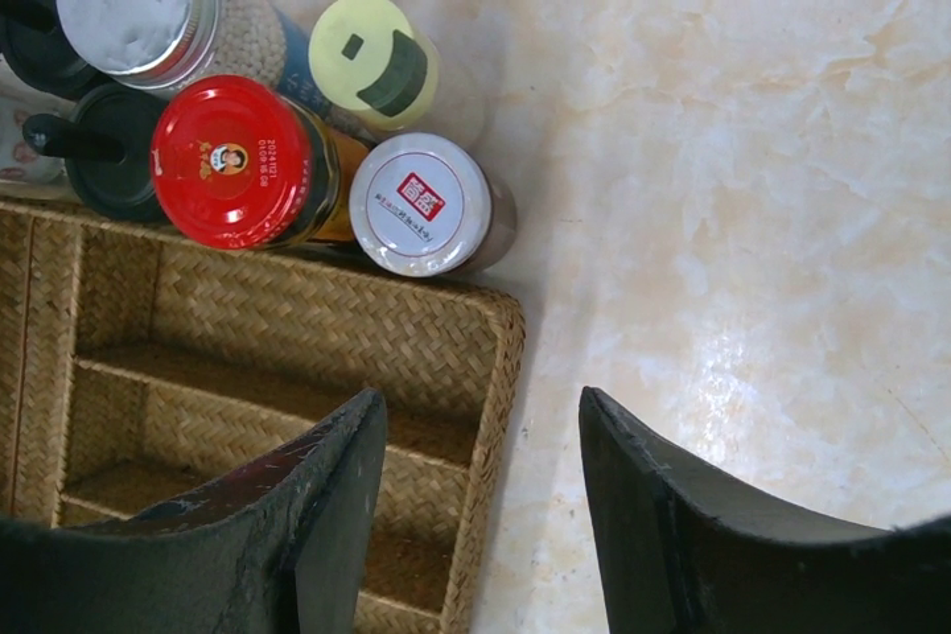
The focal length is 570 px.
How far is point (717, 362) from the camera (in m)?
0.321
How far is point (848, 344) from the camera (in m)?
0.308
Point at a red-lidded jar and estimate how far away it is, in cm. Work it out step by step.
Position in the image: (252, 168)
Endpoints: (243, 247), (269, 89)
Apparent size = √((269 - 243)² + (247 - 89)²) = 160 px
Physical size ≈ 6.0 cm
Depth = focal length × physical size / apparent size = 570 × 6.0 / 160 = 21.4 cm
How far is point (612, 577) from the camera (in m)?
0.110
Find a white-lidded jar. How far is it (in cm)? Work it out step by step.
Position in the image: (432, 205)
Endpoints: (433, 135), (433, 275)
Apparent size = 275 - 135 = 140 px
Physical size ≈ 5.9 cm
Depth = focal length × physical size / apparent size = 570 × 5.9 / 140 = 24.0 cm
